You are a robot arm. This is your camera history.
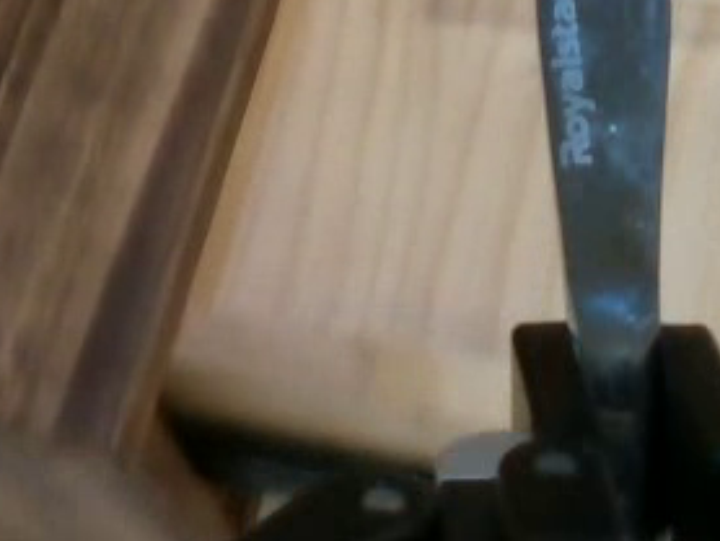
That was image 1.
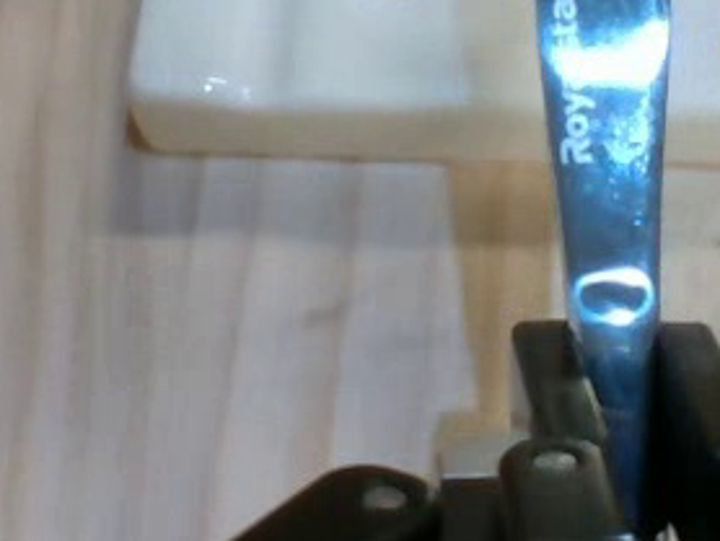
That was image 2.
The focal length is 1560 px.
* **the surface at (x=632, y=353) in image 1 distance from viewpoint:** 174 mm
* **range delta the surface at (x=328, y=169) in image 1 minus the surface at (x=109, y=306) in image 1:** 134 mm
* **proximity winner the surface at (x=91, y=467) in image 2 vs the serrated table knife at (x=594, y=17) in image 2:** the serrated table knife at (x=594, y=17) in image 2
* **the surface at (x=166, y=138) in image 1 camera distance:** 364 mm
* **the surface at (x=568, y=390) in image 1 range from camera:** 163 mm
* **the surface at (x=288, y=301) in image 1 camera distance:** 464 mm
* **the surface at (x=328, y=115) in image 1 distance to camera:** 489 mm
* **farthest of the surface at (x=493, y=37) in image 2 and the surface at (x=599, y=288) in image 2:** the surface at (x=493, y=37) in image 2
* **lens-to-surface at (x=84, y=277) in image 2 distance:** 273 mm
